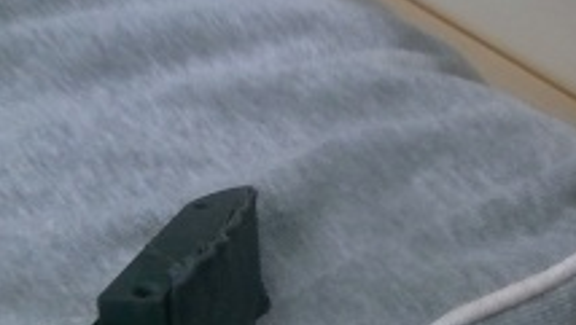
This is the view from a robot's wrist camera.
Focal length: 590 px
What's the distance to the point at <254, 84> from the camera position, in cm?
=> 15
How distant is the garment seen at <160, 106> from the point at <17, 114>, in cm?
=> 4
What depth does the camera see the garment seen at <160, 106> at, in cm?
=> 16
